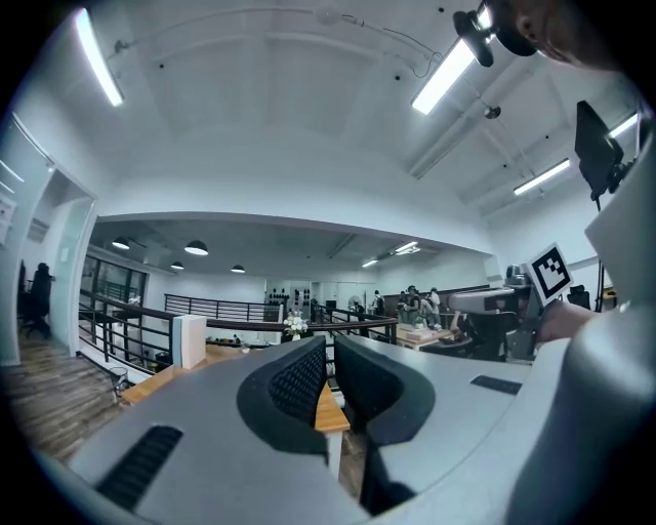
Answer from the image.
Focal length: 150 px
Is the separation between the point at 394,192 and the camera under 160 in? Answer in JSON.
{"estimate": true}
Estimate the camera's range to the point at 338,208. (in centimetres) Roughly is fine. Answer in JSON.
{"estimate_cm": 185}
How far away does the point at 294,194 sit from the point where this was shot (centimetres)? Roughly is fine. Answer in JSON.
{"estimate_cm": 173}
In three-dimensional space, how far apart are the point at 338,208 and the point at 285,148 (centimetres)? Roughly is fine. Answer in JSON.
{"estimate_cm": 121}
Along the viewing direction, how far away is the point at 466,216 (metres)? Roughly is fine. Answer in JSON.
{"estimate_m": 2.73}
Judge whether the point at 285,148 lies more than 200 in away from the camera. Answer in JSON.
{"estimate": false}
